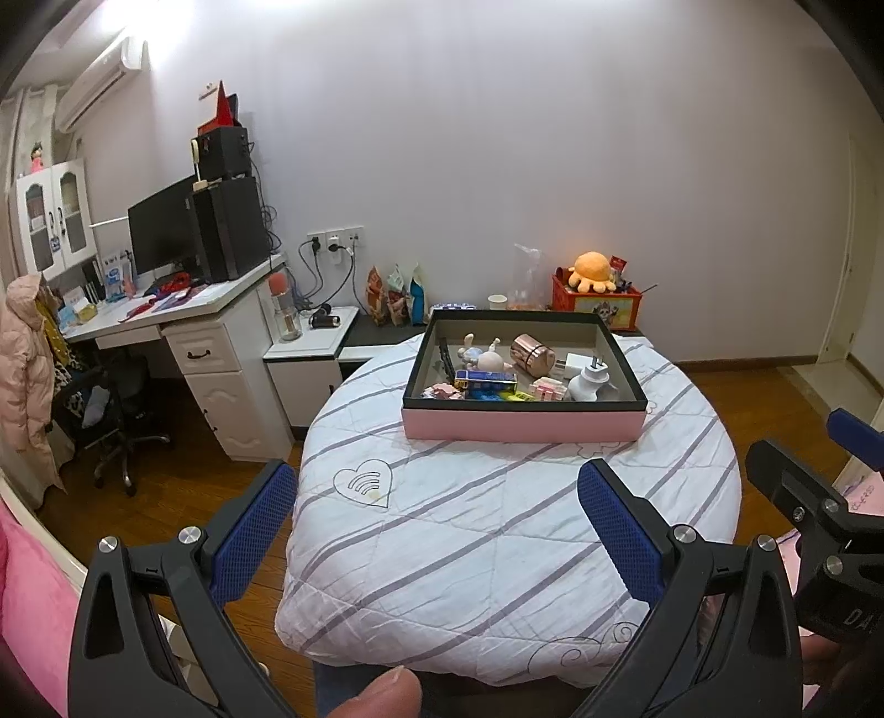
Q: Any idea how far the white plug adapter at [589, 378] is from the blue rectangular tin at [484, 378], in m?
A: 0.134 metres.
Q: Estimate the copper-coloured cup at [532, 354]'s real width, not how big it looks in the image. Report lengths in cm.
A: 4.9 centimetres.
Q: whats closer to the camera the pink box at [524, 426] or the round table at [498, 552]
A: The round table.
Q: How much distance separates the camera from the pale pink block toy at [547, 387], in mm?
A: 396 millimetres.
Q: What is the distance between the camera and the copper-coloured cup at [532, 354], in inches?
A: 17.9 inches.
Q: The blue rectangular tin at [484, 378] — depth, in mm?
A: 429 millimetres.
